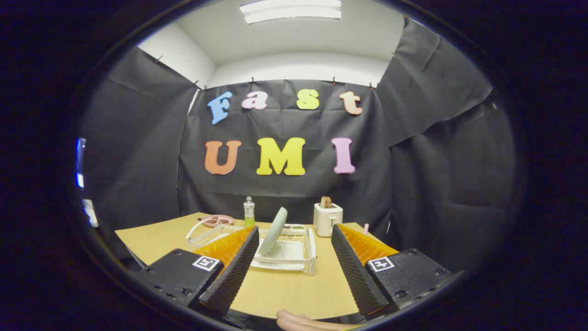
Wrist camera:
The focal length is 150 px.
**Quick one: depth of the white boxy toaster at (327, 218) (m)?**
roughly 0.651 m

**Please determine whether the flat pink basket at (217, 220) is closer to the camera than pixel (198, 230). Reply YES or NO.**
NO

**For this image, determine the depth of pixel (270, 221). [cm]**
roughly 97.2 cm

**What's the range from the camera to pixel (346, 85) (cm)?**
roughly 114.0 cm

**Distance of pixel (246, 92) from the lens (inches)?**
roughly 43.3 in

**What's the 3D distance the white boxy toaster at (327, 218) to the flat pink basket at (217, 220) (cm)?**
roughly 61.7 cm

